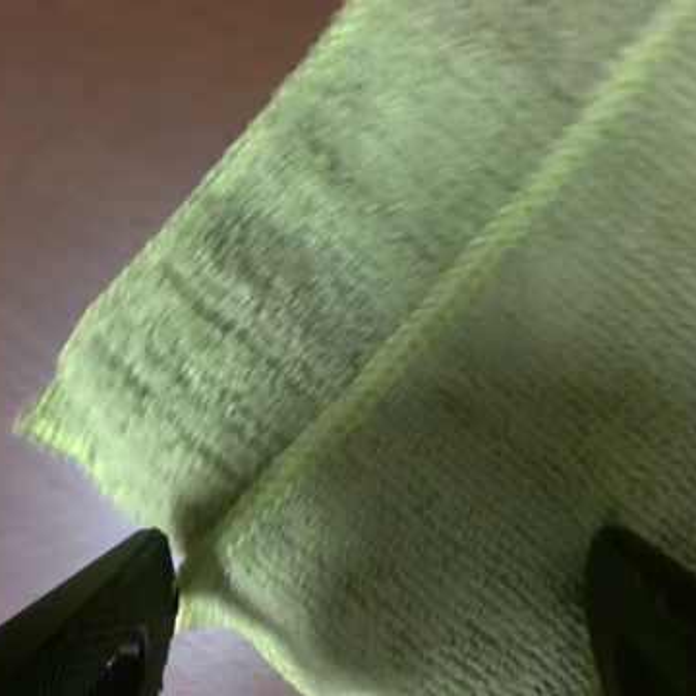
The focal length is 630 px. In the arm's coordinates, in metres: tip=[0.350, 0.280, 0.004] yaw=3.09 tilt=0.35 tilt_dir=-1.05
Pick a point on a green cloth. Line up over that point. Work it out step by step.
Green cloth: at (563, 283)
Going straight down, the gripper lands at: (381, 548)
Offset right in the picture ≈ 0.027 m
Offset up in the picture ≈ 0.043 m
Picture right, in the arm's axes = (cos(yaw), sin(yaw)) = (cos(3.09), sin(3.09)) = (-0.999, 0.052)
Picture up, in the arm's axes = (-sin(yaw), cos(yaw)) = (-0.052, -0.999)
Move = offset right × picture right + offset up × picture up = 0.027 × (-0.999, 0.052) + 0.043 × (-0.052, -0.999) = (-0.029, -0.042) m
New position = tip + move = (0.350, 0.280) + (-0.029, -0.042) = (0.321, 0.238) m
Distance to move = √((-0.029)² + (-0.042)²) = 0.051 m
Lined up before the move (within 0.02 m)? 0.051 ≥ 0.02, so no
